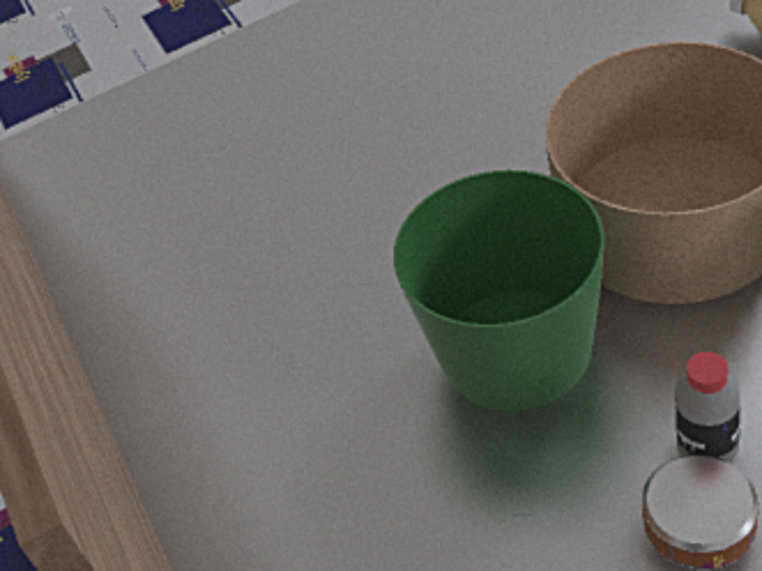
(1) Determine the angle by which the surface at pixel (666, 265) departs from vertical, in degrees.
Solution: 2
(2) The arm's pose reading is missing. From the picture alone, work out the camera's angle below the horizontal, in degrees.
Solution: 48
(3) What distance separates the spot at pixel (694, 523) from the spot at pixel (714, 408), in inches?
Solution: 3.4
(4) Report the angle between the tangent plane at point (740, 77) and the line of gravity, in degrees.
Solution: 0
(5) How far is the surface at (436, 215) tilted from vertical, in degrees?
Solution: 6
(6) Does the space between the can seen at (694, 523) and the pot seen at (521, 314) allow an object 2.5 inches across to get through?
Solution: yes
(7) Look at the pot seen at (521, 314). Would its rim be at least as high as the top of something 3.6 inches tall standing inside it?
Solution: yes
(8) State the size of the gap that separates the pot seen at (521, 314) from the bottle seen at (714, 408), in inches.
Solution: 3.4
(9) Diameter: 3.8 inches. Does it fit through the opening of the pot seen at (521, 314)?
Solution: yes
